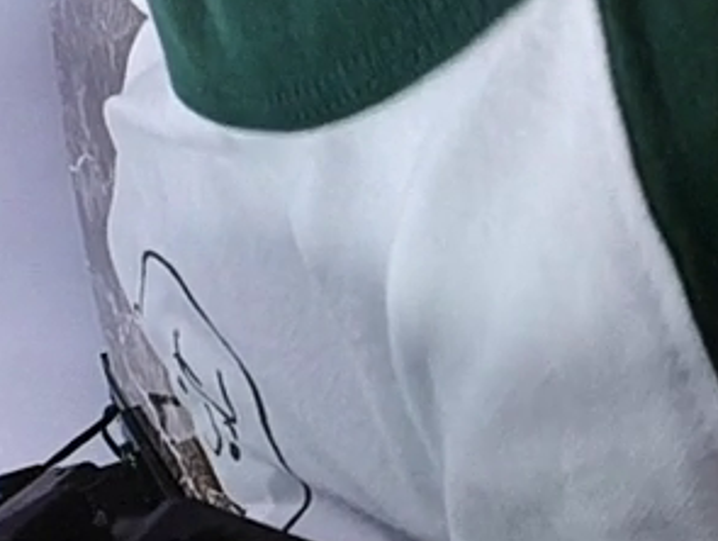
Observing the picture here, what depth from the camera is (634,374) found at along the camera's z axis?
0.283 ft

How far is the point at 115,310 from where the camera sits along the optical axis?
24.70 inches

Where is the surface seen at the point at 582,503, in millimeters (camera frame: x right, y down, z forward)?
(26, 28, 95)

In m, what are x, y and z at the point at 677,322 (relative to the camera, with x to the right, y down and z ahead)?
(0.032, 0.005, 0.081)

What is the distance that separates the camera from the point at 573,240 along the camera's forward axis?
8.6 centimetres

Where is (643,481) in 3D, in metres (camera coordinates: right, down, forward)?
(0.032, 0.024, 0.090)

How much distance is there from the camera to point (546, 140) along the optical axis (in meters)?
0.085

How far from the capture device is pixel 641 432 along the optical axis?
88 millimetres

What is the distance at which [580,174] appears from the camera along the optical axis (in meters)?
0.083

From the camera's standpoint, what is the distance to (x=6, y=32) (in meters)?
0.698

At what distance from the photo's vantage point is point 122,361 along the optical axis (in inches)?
26.20

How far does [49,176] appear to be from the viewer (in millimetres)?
742
